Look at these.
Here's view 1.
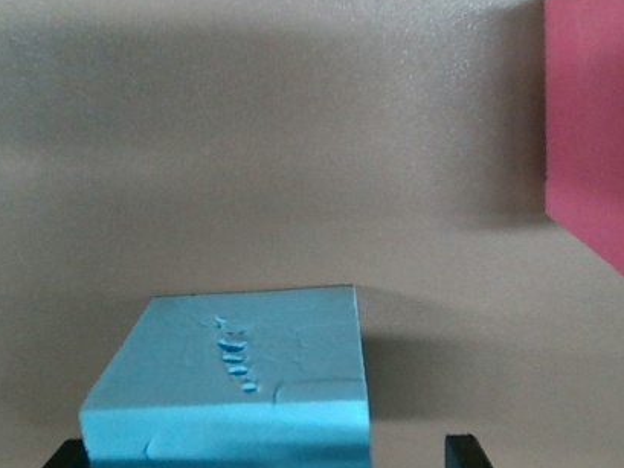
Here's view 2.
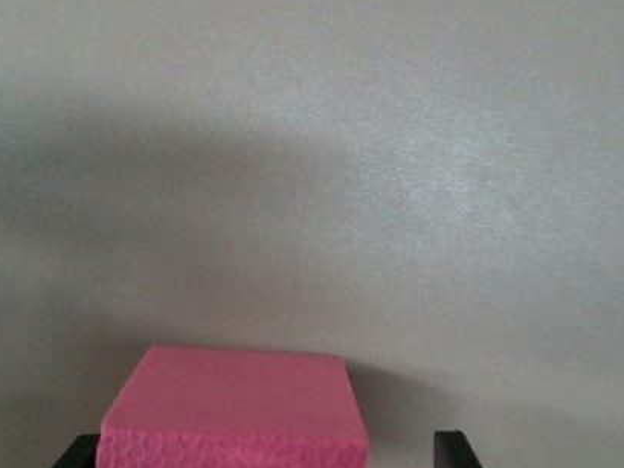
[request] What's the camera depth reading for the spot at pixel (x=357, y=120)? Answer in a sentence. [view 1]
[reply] The depth is 6.3 inches.
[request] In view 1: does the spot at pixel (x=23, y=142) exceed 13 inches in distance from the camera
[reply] No
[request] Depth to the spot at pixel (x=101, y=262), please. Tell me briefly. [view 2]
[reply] Roughly 7.1 inches.
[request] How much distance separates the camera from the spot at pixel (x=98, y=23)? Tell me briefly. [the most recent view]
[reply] Roughly 6.8 inches from the viewpoint.
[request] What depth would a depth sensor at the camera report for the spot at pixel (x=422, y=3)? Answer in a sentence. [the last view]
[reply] The camera is 6.9 inches from the spot at pixel (x=422, y=3).
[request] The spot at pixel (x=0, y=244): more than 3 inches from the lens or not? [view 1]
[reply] Yes
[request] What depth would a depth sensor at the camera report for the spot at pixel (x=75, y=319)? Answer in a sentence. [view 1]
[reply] The spot at pixel (x=75, y=319) sits about 7.1 inches away.
